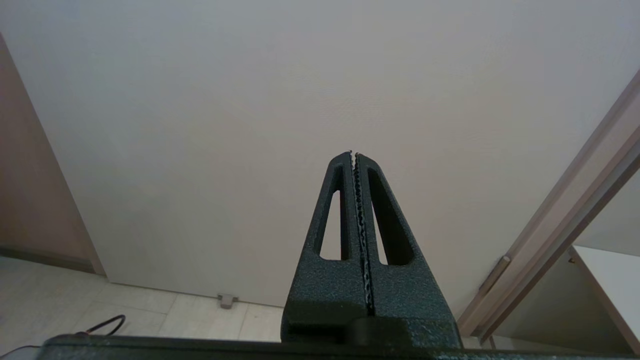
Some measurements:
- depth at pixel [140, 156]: 23.8 inches
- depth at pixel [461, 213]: 23.8 inches
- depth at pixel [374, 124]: 19.8 inches
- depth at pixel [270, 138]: 21.1 inches
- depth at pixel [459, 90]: 18.1 inches
